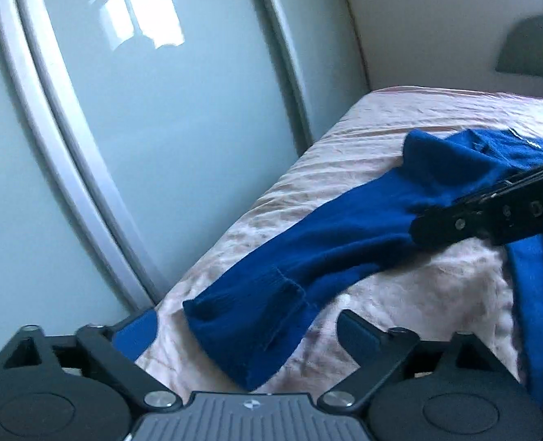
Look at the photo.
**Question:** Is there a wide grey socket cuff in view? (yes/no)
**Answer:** No.

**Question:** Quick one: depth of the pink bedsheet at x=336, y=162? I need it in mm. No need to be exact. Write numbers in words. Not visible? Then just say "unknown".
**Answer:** Three hundred eighty-three millimetres.

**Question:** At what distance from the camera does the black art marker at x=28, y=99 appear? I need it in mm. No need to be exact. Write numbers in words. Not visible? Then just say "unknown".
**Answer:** unknown

